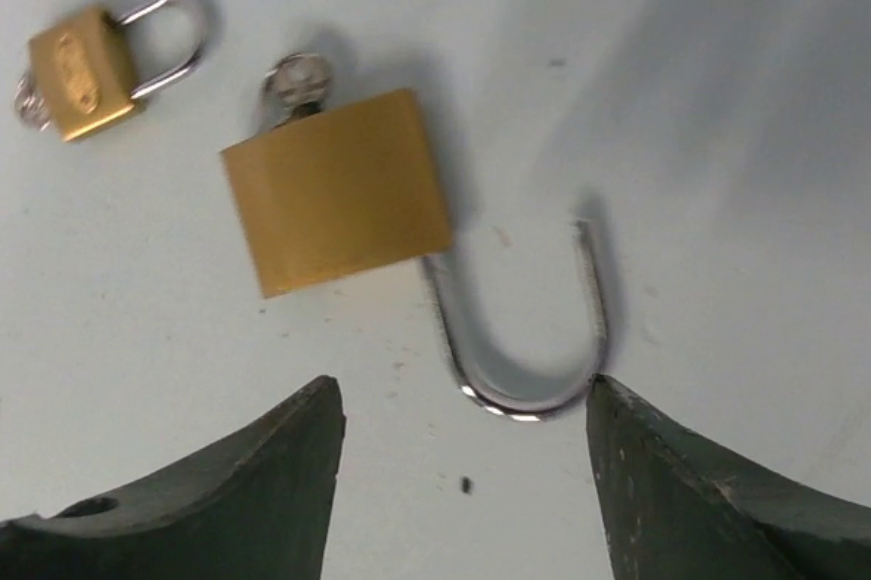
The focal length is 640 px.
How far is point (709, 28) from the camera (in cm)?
18.1
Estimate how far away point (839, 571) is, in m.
0.050
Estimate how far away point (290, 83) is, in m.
0.205
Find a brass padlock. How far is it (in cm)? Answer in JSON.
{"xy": [80, 89], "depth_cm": 21.5}
